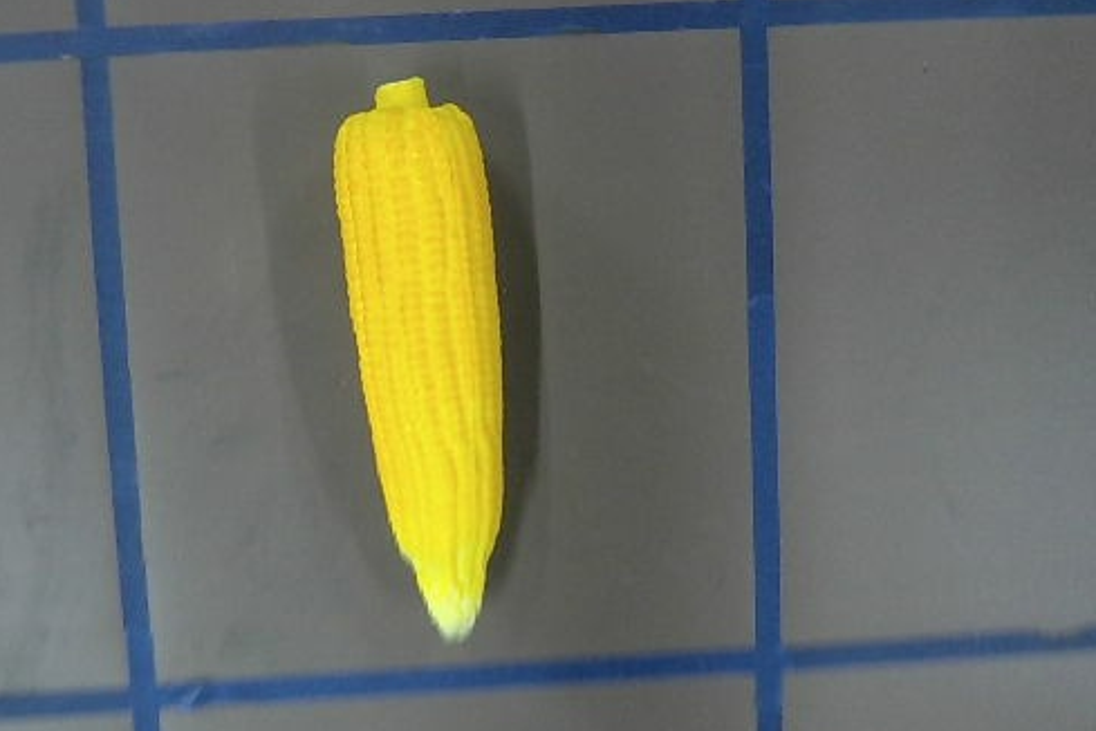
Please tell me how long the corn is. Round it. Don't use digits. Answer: Nineteen centimetres
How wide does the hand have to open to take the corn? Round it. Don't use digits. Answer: Five centimetres
